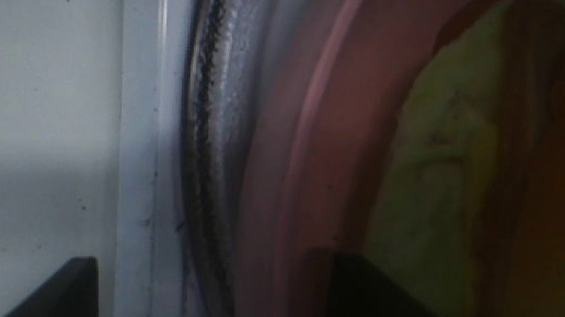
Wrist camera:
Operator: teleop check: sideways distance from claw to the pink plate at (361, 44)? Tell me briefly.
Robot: 0.039 m right.
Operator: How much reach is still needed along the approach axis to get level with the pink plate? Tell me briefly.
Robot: 0.041 m ahead.
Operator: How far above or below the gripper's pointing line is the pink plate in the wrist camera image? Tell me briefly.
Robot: Nudge it 0.048 m up.
